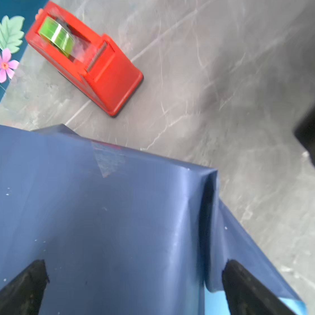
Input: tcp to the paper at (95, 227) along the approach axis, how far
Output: 3cm
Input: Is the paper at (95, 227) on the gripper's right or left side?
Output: left
